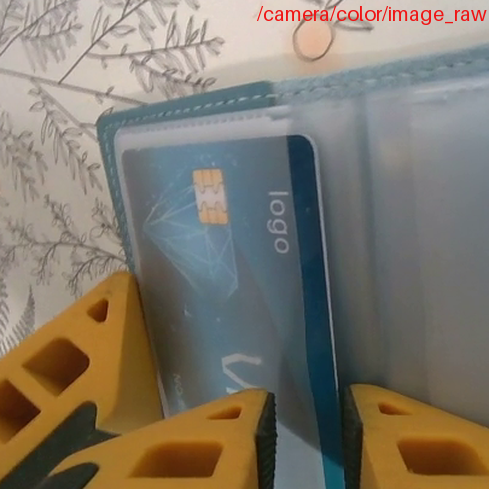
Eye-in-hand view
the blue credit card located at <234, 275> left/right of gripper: left
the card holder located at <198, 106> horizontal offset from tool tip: 0.024 meters left
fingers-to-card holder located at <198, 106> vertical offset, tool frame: 0.052 meters up
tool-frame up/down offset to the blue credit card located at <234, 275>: 0.022 meters up
